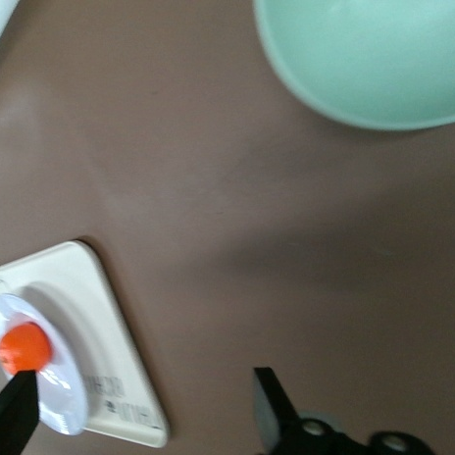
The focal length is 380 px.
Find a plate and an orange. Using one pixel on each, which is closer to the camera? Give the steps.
Plate: at (64, 407), depth ≈ 59.4 cm
Orange: at (25, 348), depth ≈ 50.9 cm
Comparison: 50.9 < 59.4
Answer: orange
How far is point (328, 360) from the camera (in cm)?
28.4
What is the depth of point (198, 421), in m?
0.404
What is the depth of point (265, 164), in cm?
26.7
